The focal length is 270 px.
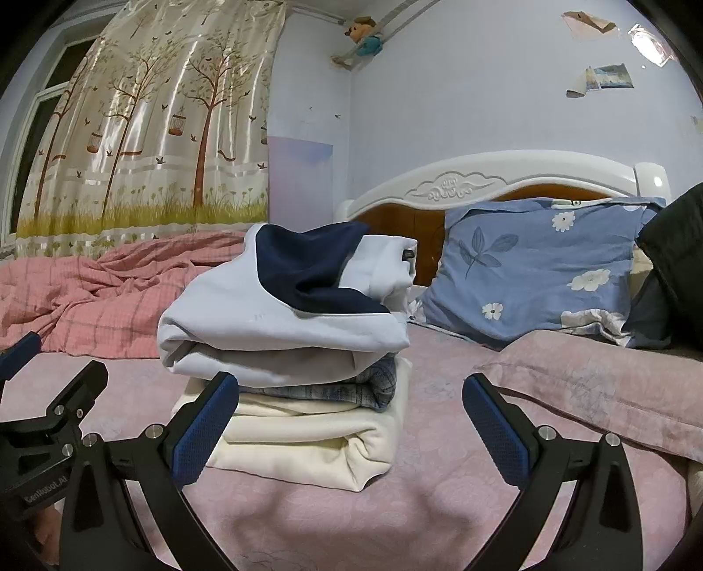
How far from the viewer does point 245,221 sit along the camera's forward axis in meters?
1.09

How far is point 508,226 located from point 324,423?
2.090ft

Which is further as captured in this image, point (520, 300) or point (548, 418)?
point (520, 300)

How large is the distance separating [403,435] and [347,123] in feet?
5.37

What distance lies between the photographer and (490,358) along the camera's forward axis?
513 mm

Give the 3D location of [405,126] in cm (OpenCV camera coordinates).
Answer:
(24.5, -76.3, 102.6)

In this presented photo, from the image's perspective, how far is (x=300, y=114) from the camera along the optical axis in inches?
48.72

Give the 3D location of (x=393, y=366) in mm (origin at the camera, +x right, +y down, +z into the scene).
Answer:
(40, 66, 248)

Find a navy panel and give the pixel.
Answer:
(298, 284)

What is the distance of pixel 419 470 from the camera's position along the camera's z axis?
0.23m

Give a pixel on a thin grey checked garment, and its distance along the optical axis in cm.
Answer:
(374, 387), 23.8 cm

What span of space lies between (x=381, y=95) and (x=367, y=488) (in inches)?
60.99

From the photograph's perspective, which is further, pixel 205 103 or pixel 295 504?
pixel 205 103

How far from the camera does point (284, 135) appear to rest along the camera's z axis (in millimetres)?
1213

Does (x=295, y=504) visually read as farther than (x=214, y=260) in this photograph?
No

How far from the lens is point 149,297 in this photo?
0.49 m

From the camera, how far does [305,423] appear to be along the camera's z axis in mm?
223

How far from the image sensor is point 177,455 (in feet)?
0.18

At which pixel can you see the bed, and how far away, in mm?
(396, 496), 201 mm

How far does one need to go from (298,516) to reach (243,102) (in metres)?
1.52
